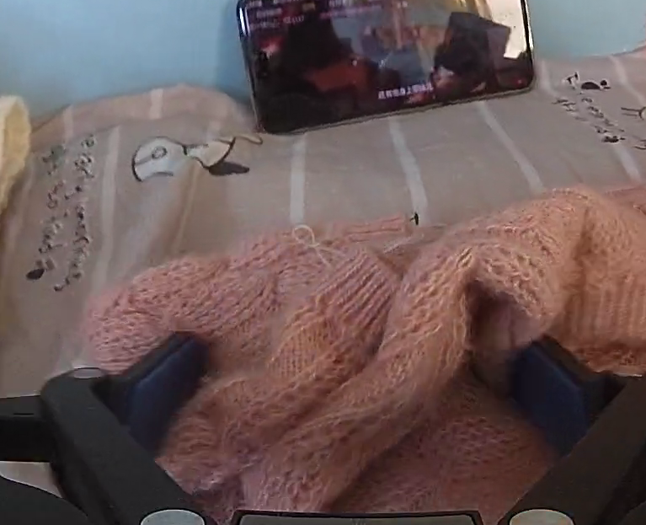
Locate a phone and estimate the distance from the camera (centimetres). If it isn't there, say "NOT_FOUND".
x=387, y=47, 32 cm

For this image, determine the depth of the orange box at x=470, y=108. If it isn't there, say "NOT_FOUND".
NOT_FOUND

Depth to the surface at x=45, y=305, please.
22 cm or so.

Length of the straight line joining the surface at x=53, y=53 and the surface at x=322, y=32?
Around 14 cm.

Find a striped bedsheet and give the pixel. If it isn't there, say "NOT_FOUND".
x=358, y=157

